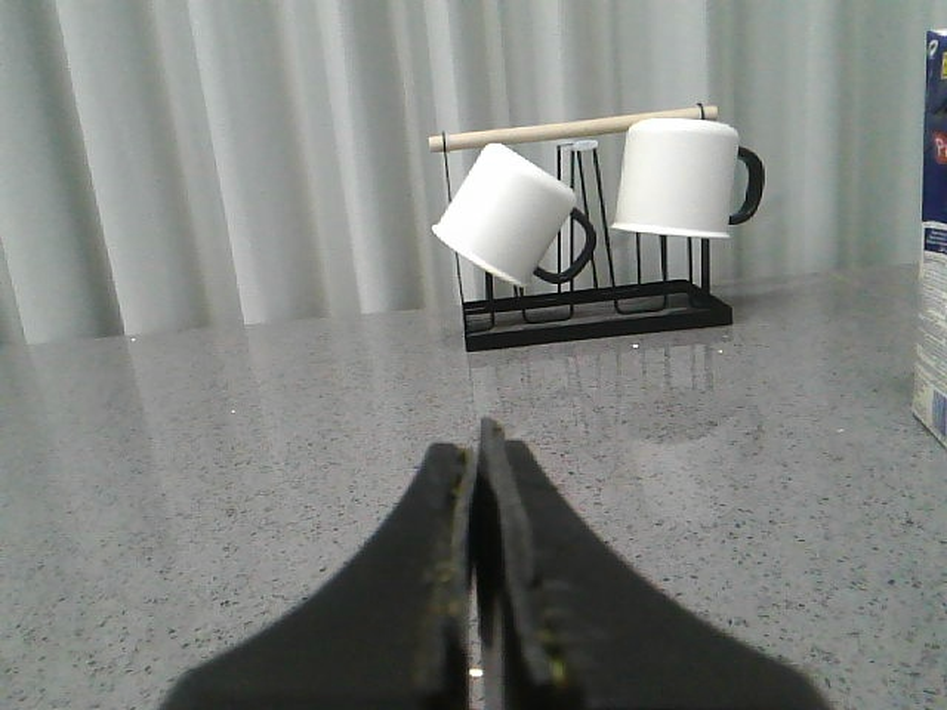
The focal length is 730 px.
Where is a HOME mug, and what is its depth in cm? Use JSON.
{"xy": [508, 210], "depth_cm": 55.6}
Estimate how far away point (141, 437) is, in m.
0.499
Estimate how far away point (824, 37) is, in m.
0.712
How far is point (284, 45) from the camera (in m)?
0.740
